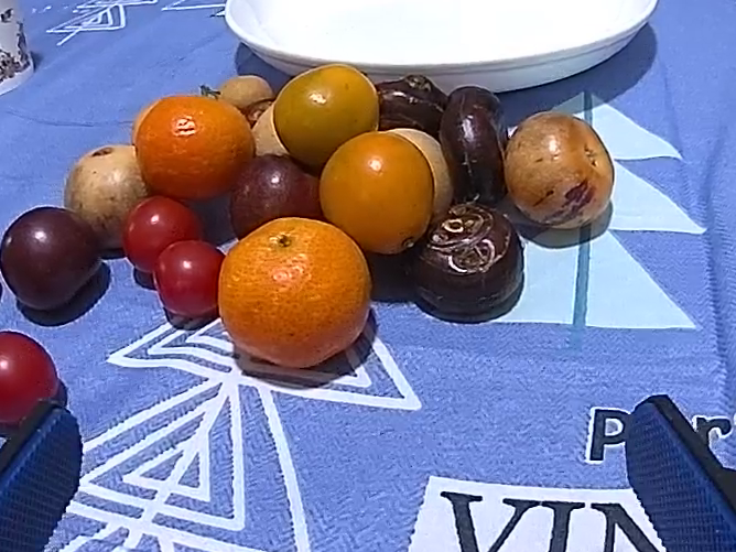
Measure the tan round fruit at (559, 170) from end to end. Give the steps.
Actual span ≈ 4.2 cm
Edge pixels: (559, 112), (559, 227)
Span in the image = 227 - 112 = 115 px
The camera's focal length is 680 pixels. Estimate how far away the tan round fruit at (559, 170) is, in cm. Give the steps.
Depth = focal length · actual span / span in the image = 680 · 4.2 / 115 = 24.8 cm
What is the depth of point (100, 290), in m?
0.252
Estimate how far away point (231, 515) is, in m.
0.166
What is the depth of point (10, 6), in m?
0.409
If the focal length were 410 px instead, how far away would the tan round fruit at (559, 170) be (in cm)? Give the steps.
Depth = focal length · actual span / span in the image = 410 · 4.2 / 115 = 15.0 cm
